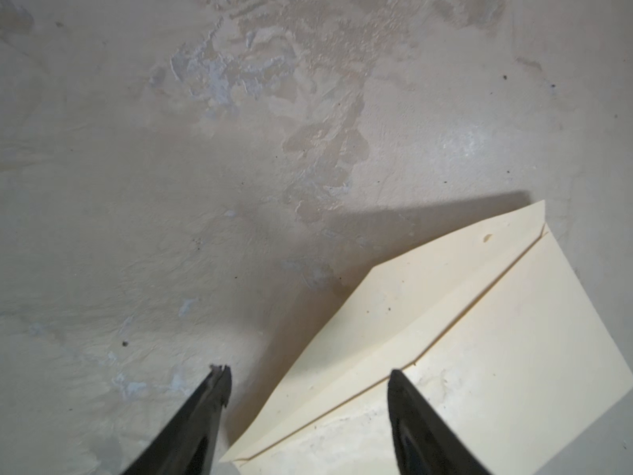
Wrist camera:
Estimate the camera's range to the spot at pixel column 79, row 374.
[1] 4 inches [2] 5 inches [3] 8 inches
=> [2] 5 inches
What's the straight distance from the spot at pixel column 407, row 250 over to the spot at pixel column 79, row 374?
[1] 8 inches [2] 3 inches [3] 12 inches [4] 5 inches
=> [1] 8 inches
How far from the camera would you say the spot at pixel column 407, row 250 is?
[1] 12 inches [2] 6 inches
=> [2] 6 inches
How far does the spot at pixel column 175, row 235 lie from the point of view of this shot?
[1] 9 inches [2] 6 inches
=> [2] 6 inches
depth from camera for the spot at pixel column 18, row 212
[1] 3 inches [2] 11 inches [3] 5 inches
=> [3] 5 inches
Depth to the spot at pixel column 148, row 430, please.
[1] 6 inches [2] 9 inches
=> [1] 6 inches
